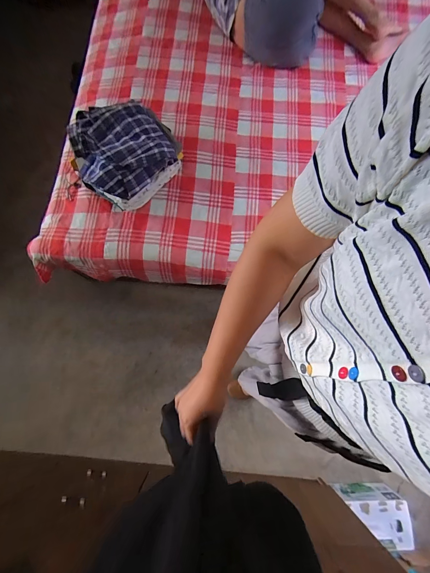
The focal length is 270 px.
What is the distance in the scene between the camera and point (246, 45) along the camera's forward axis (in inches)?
42.28

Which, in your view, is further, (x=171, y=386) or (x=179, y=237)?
(x=171, y=386)

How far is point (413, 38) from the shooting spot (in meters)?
0.181

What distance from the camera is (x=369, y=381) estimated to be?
24.8cm

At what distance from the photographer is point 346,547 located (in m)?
0.745

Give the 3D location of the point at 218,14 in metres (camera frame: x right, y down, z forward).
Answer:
(0.014, -1.124, 1.136)

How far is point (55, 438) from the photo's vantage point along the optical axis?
1187mm

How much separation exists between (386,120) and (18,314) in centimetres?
177.0

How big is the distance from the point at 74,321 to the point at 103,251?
21.43 inches

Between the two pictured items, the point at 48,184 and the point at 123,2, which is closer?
the point at 123,2

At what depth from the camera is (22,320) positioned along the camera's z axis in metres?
1.481

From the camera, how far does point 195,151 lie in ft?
3.350

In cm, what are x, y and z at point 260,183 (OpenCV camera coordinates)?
(16.4, -37.4, 99.4)

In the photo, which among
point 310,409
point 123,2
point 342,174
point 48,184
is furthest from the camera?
point 48,184

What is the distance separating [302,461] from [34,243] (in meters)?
1.410

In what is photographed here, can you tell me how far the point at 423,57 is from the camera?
169mm

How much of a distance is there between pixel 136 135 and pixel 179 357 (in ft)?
2.959

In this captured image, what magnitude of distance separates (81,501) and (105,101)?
1408 millimetres

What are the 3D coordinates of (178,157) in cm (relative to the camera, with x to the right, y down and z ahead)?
(-12.6, -44.5, 94.4)

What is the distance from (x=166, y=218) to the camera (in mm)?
951

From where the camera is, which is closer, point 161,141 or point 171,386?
point 161,141

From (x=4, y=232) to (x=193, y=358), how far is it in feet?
4.264

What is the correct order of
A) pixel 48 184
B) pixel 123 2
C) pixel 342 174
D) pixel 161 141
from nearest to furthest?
pixel 342 174
pixel 161 141
pixel 123 2
pixel 48 184
